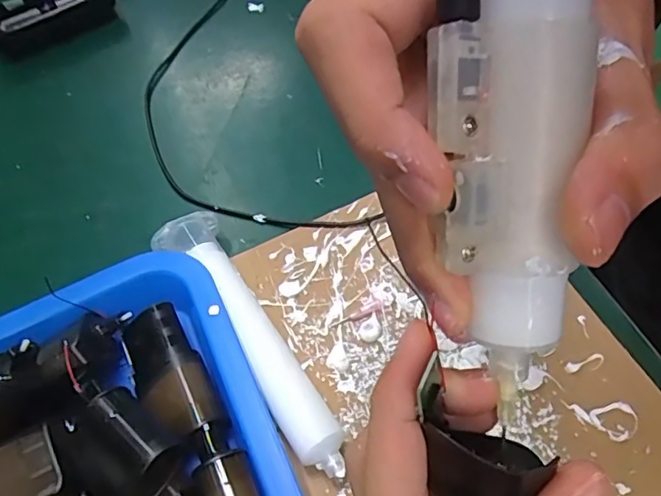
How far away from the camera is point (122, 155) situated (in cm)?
41.8

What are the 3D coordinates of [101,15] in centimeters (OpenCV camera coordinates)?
(-21.1, -21.4, 51.8)

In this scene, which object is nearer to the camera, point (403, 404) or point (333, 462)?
point (403, 404)

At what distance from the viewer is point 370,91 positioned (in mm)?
111

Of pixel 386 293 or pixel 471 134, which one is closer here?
pixel 471 134

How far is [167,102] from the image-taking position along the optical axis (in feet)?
1.45

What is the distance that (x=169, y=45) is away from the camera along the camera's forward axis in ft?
1.58

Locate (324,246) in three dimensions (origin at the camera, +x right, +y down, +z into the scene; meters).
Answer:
(-0.004, -0.001, 0.344)

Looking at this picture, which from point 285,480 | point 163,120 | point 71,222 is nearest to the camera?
point 285,480

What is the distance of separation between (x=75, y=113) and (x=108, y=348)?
234mm

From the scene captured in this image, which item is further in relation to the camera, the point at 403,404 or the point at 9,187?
the point at 9,187

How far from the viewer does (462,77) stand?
11.2 cm

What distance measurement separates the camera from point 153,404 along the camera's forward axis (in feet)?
0.91

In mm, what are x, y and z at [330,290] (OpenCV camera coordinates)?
(0, 25, 327)

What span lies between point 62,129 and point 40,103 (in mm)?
45

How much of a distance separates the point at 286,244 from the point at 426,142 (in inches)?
9.56

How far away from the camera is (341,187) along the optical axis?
37.1 cm

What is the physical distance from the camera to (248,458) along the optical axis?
244 millimetres

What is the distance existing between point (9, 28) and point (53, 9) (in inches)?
1.66

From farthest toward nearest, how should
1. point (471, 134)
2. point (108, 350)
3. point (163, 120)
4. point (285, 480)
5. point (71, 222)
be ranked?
point (163, 120), point (71, 222), point (108, 350), point (285, 480), point (471, 134)

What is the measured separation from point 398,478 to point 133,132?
1.229 feet

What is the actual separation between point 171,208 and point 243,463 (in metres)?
0.20

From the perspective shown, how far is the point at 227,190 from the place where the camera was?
1.260 feet
